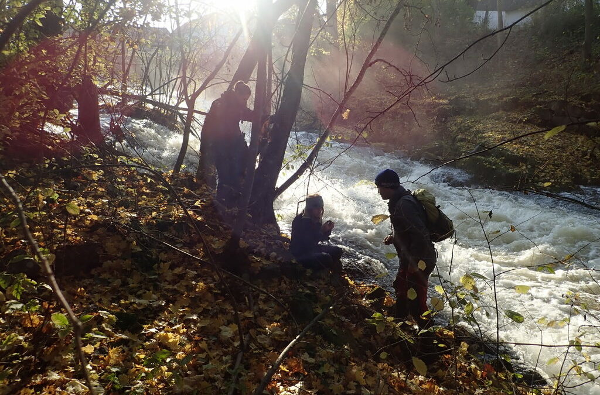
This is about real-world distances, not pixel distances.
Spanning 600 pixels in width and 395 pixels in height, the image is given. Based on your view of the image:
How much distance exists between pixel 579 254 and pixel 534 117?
8977 mm

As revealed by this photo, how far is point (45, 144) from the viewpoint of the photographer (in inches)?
218

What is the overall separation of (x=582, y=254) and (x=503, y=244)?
146 centimetres

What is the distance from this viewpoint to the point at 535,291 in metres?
6.25

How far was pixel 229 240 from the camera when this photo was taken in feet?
13.8

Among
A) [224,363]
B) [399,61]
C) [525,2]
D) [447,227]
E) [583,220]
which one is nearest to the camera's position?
[224,363]

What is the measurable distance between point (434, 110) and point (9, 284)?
61.5 ft

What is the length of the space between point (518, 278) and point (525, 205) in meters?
4.04

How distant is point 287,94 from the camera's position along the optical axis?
5430 millimetres

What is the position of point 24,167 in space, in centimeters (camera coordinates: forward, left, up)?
(614, 495, 55)

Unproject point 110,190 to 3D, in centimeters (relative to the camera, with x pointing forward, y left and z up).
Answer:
(571, 317, 12)

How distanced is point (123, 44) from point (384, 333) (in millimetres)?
8846

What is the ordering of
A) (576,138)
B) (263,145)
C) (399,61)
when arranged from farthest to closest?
(399,61) > (576,138) > (263,145)

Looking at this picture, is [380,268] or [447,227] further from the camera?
[380,268]

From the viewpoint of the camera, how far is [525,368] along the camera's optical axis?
14.4 ft

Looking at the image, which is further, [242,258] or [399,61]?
[399,61]

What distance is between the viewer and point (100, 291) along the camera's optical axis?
345 centimetres

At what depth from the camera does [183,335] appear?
10.2ft

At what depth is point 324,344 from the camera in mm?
3645

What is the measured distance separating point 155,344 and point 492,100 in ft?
63.6

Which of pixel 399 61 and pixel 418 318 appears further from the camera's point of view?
pixel 399 61

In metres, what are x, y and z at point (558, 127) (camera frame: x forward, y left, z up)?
(1.64, -1.24, 0.33)

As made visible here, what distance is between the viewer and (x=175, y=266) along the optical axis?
14.1 feet
